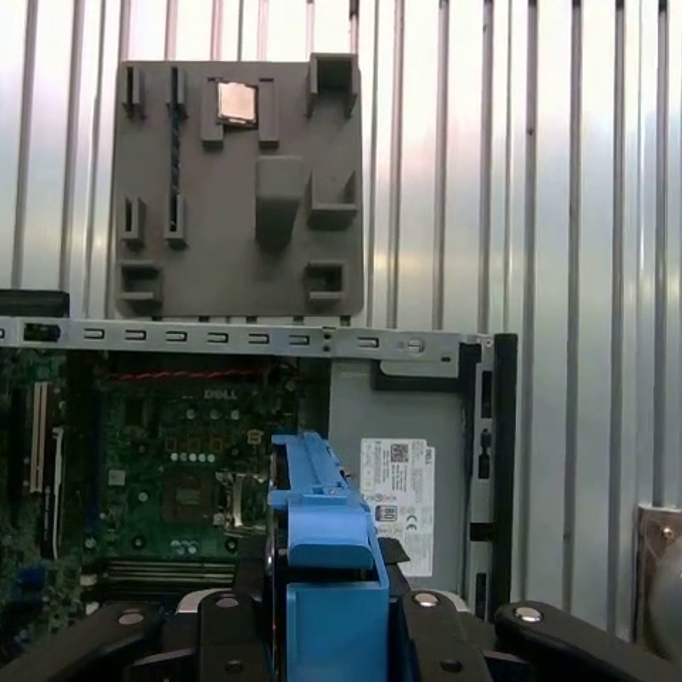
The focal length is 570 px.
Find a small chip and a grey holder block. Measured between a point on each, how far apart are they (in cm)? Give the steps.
Small chip: at (117, 475), depth: about 45.2 cm
Grey holder block: at (240, 198), depth: about 47.4 cm
Offset across the image: about 24.8 cm
Depth offset = 47.4 - 45.2 = 2.2 cm
Straight-line distance = sqrt(offset across the image^2 + depth offset^2) = sqrt(24.8^2 + 2.2^2) = 24.9 cm
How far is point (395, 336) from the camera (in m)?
0.308
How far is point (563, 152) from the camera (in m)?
0.496
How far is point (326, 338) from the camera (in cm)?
30.7
